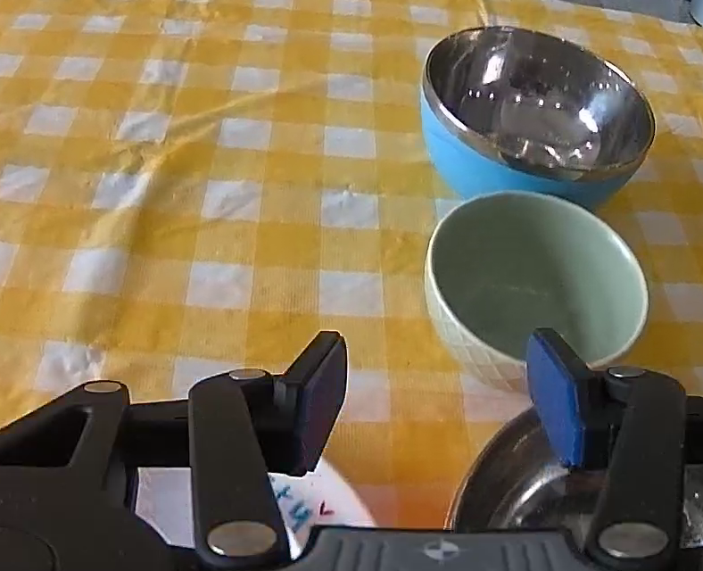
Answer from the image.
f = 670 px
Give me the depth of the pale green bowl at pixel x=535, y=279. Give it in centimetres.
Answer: 30.6 centimetres.
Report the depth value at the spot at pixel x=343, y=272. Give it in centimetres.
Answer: 32.3 centimetres.
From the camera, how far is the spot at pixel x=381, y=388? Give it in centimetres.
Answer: 28.5 centimetres.
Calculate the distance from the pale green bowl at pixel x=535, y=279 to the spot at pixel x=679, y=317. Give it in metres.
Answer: 0.091 metres.
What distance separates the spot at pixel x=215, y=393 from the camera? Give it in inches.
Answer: 3.9 inches.
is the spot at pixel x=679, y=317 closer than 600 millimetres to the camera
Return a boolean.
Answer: True
